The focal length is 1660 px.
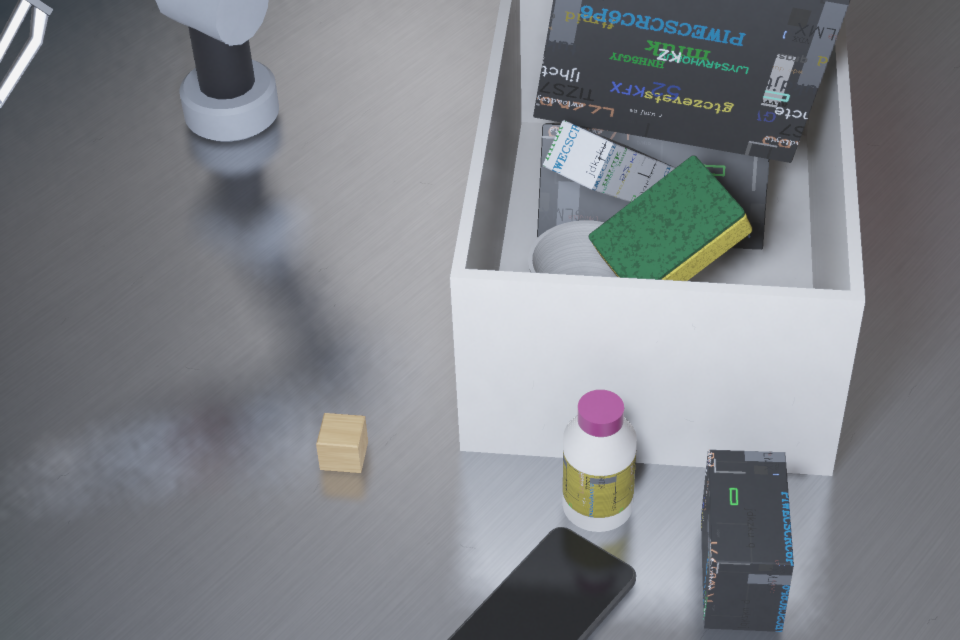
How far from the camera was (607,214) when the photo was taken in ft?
4.22

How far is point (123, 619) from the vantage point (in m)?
1.08

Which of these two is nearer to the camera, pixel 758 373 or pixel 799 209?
pixel 758 373

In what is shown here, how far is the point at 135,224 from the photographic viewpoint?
53.49 inches

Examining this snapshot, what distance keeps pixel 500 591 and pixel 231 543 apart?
18.9 centimetres

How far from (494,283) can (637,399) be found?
138mm

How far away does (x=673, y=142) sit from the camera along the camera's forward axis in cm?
127.4

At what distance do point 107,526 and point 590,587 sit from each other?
1.096ft

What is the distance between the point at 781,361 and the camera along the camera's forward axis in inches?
42.39

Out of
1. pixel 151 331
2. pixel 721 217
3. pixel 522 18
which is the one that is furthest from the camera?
pixel 522 18

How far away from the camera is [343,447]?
1.15 meters

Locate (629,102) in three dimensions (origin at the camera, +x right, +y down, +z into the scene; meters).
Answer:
(0.107, -0.156, 1.193)

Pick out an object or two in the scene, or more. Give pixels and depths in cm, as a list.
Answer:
- box (746, 540): 102.4 cm

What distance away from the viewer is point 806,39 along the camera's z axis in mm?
1122

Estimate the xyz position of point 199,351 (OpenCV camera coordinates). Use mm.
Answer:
(-212, 24, 1254)

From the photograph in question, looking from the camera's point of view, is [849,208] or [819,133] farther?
[819,133]

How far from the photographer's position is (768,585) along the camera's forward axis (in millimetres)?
1027

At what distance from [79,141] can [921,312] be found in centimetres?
72.1
